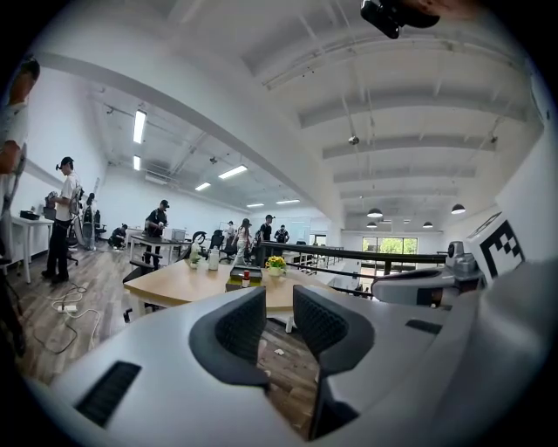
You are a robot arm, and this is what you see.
> Give an estimate of the distance between the bottle near <246, 278> and the spot at pixel <294, 120>. I need it in metres. Roughly is fine.
2.9 meters
> Compare the depth of the spot at pixel <400, 213> and the spot at pixel <348, 127>; which is closer to the camera?
The spot at pixel <348, 127>
